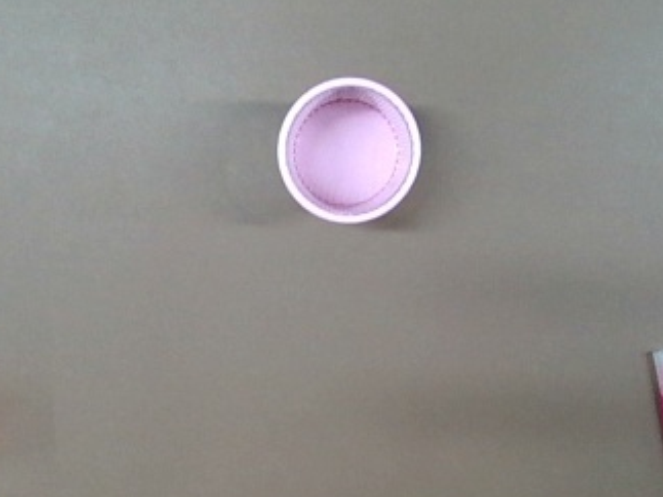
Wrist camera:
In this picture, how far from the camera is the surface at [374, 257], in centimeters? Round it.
62 centimeters
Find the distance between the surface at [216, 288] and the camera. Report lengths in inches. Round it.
24 inches
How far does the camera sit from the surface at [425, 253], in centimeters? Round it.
62 centimeters
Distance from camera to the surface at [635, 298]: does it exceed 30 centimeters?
Yep
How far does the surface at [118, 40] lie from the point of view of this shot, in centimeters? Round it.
60 centimeters
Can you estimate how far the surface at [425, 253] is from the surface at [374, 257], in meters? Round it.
0.04 meters
